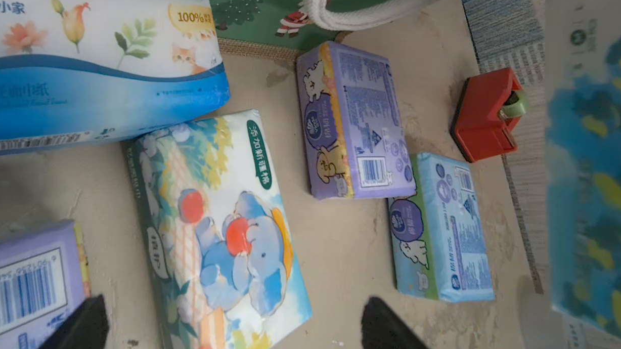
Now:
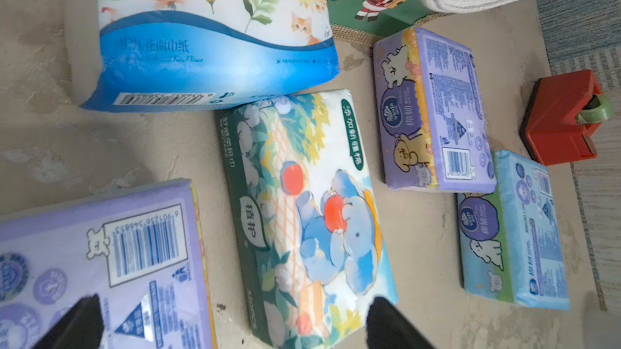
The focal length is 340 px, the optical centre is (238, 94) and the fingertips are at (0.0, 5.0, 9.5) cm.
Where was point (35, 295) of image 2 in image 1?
out of view
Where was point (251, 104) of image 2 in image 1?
[148, 135]
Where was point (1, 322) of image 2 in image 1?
out of view
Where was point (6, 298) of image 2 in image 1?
out of view
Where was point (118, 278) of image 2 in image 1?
out of view
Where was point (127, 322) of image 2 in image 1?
out of view
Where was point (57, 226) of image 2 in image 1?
out of view
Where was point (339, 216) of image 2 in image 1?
[243, 239]
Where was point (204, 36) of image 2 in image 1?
[67, 77]
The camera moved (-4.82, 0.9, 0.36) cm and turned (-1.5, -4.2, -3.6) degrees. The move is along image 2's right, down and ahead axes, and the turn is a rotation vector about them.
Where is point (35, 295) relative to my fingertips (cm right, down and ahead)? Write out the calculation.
In image 1: out of view, so can't triangulate
Estimated depth ~ 12.6 cm
Right of the camera ~ -7.5 cm
Down from the camera ~ 7.0 cm
From the fingertips = (right, down, depth) - fingertips = (-7.5, 7.0, 12.6) - (0.0, 5.0, 9.5) = (-7.5, 2.0, 3.1) cm
Between the fingers? no
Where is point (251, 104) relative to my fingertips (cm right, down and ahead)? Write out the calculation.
In image 1: (148, 135)
Lens distortion: small
Corrected for the turn = (148, 135) rotated by (1.5, 4.2, 3.6) degrees = (172, 121)
Shift in x = 172 - 251 = -79 px
Pixels from centre = 172 - 238 = -66 px
Depth = (focal length * move right - pixels from centre * move ahead) / shift = (340 * (-4.82) - (-66) * 0.36) / (-79) = (-1638.8 - (-23.76)) / (-79) = -1615.04 / (-79) = 20.4 cm
Right of the camera = (x - centre x) * depth / focal length = (251 - 238) * 20.4 / 340 = 0.8 cm
Down from the camera = (y - centre y) * depth / focal length = (104 - 94) * 20.4 / 340 = 0.6 cm
From the fingertips = (right, down, depth) - fingertips = (0.8, 0.6, 20.4) - (0.0, 5.0, 9.5) = (0.8, -4.4, 10.9) cm
Between the fingers? no
